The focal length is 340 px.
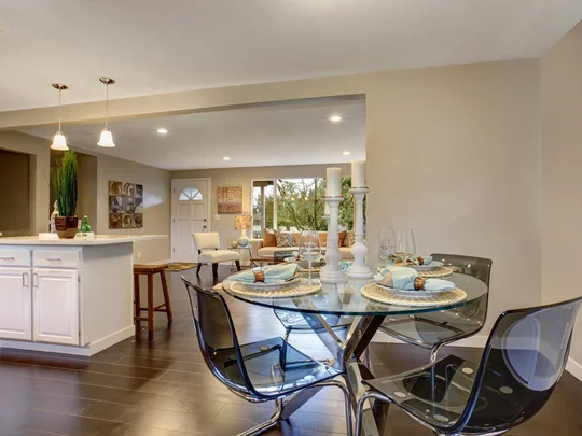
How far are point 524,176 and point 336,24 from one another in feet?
6.22

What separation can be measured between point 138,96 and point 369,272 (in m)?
3.16

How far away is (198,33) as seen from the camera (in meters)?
2.40

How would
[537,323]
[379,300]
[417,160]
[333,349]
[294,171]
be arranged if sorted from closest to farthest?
[537,323], [379,300], [333,349], [417,160], [294,171]

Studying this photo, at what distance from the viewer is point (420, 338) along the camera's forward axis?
5.79 feet

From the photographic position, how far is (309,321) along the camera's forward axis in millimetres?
1694

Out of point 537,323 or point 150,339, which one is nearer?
point 537,323

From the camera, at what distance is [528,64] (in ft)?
8.94

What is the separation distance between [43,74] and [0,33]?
2.30 feet

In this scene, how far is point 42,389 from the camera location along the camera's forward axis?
7.06ft

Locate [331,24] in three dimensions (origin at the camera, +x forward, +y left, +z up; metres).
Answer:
(2.26, -0.27, 1.28)

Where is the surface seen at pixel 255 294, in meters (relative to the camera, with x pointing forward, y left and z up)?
(1.33, 0.13, -0.30)

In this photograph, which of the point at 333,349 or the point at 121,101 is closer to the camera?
the point at 333,349

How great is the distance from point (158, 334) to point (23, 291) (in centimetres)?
111

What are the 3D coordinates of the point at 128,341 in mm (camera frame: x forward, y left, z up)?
(2964, 1390, -1064)

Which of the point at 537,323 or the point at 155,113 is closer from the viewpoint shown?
the point at 537,323

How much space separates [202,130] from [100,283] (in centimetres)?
283

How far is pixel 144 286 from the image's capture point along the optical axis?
16.6 feet

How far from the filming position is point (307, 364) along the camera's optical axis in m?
1.46

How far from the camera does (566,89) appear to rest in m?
2.35

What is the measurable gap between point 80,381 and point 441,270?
91.8 inches

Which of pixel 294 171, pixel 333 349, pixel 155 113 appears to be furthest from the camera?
pixel 294 171

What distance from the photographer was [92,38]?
8.09ft
